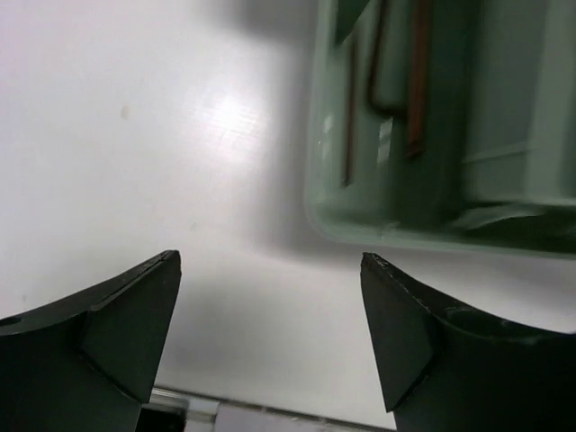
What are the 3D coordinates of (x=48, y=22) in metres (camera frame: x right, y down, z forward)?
(-0.180, -0.152, 0.270)

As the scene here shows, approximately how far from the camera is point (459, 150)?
0.315m

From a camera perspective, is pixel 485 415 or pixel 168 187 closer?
pixel 485 415

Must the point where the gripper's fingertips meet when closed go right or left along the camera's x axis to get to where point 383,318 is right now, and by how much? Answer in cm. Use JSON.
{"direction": "right", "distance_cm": 3.9}

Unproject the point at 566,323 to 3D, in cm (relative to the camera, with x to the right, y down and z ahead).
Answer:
(27.9, 10.2, 34.1)

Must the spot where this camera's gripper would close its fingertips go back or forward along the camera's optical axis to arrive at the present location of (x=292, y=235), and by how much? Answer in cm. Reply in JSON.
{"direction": "forward", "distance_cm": 15.1}

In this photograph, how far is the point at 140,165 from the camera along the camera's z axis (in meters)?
0.282

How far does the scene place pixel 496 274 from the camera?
329mm

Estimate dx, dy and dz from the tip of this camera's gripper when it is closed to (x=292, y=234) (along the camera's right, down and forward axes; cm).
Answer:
(1.5, -0.4, 15.1)

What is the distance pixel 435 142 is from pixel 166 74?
0.237m

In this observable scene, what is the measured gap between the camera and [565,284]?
0.339m

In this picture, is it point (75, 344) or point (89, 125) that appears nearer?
point (75, 344)

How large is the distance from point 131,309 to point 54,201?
8.75 inches

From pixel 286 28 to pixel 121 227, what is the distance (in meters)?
0.213

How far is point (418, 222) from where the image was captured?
31.5cm

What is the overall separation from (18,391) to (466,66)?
1.198 feet

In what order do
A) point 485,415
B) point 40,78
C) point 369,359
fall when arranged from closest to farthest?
point 485,415 < point 40,78 < point 369,359

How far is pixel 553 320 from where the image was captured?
33.9 centimetres

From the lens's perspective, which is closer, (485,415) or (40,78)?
(485,415)

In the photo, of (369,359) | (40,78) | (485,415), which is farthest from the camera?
(369,359)

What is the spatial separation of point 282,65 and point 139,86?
0.117 metres

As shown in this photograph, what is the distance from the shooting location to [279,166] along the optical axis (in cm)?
29.7

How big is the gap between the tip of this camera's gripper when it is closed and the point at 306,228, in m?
0.155

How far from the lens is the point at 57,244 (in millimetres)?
276

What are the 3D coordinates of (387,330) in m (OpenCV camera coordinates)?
(0.033, 0.035, 0.110)

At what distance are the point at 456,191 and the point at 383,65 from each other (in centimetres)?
12.9

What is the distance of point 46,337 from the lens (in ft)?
0.216
